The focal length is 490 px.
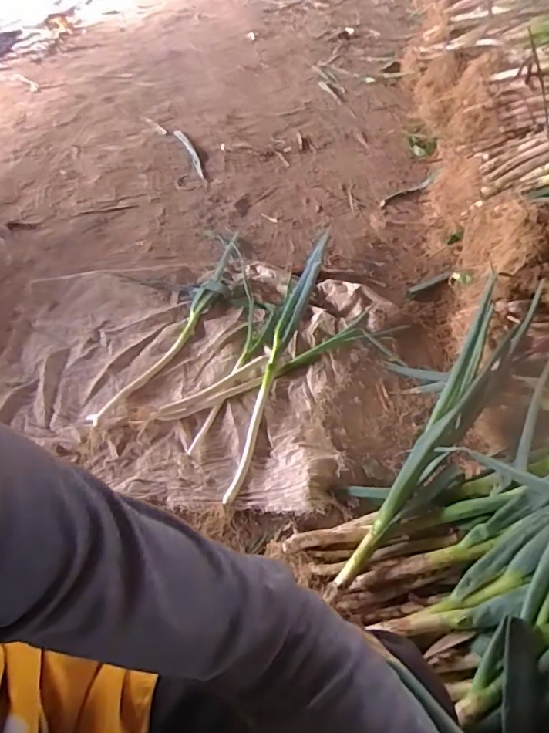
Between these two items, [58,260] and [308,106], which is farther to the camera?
[308,106]

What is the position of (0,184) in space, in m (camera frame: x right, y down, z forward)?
(-1.086, -0.719, 1.941)

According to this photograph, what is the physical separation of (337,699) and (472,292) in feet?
4.07

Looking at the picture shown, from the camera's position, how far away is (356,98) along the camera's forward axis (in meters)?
2.47

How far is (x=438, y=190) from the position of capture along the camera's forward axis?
65.27 inches

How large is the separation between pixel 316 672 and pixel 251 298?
120.3cm

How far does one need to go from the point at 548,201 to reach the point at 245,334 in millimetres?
857

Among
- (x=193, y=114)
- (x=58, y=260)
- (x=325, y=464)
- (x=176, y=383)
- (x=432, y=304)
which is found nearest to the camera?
(x=325, y=464)

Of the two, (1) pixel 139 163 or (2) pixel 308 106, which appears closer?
(1) pixel 139 163

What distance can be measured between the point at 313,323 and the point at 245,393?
279 millimetres

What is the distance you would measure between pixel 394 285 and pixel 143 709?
1.31m

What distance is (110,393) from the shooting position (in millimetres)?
1210

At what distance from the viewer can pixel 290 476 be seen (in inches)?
39.76

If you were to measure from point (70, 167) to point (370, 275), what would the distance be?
4.428 feet

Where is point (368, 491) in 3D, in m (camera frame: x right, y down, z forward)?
(0.185, 0.248, 0.968)

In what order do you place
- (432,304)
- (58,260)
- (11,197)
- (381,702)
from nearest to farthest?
(381,702)
(432,304)
(58,260)
(11,197)

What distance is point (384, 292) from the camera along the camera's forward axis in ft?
4.87

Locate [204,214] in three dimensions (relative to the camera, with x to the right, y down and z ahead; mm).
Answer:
(-255, -558, 1793)

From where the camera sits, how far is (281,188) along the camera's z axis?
1.94 m

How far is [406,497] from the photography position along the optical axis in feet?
2.87

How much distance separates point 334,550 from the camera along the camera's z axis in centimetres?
87.7

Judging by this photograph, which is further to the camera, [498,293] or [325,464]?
[498,293]

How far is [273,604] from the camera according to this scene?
12.63 inches
